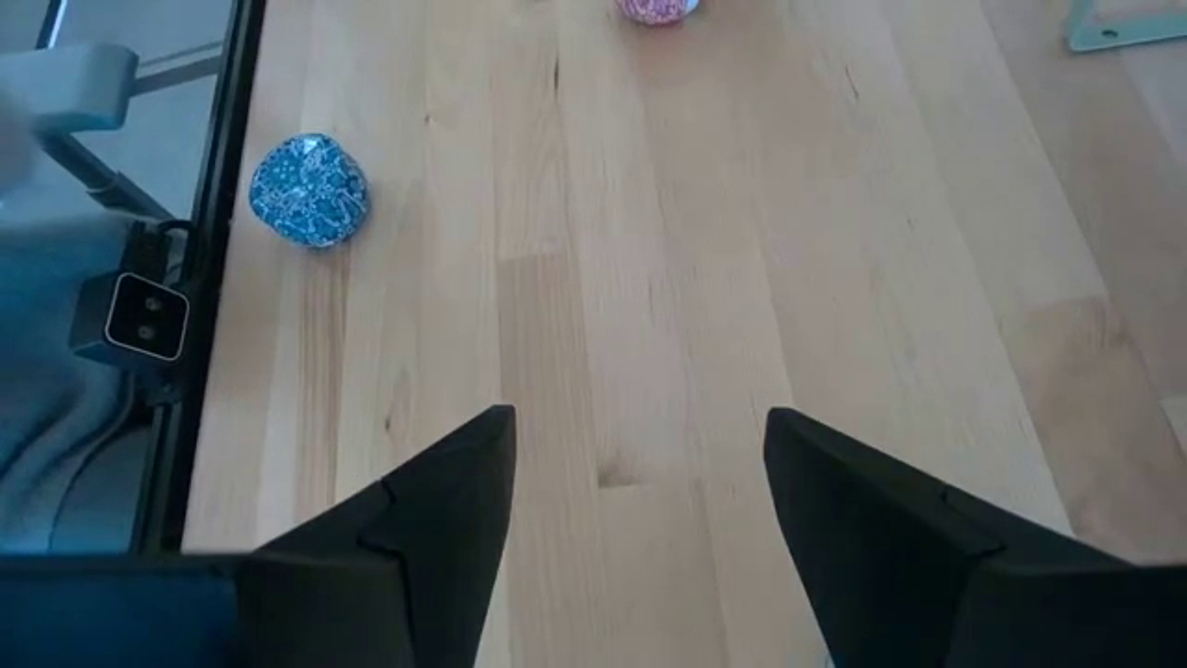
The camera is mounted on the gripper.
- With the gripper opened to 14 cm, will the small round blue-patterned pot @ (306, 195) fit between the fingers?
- Yes.
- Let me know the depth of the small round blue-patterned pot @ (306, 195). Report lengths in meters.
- 0.334 m.
